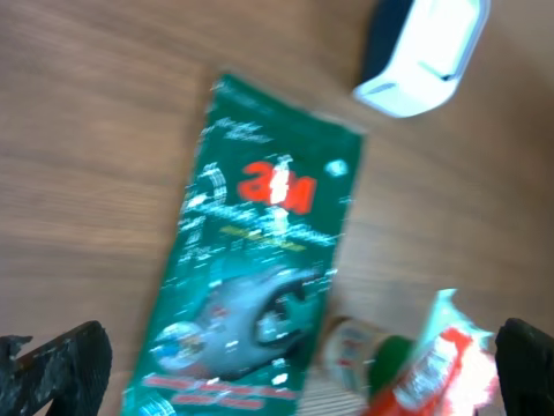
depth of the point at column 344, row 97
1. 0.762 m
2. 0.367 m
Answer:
2
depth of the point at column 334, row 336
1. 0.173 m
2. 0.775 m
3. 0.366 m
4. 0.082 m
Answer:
3
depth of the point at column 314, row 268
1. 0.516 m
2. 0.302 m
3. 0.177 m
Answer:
2
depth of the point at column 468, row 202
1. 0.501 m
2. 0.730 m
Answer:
1
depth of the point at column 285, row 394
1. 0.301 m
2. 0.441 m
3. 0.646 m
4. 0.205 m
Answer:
1
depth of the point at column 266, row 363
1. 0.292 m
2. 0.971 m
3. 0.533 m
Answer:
1
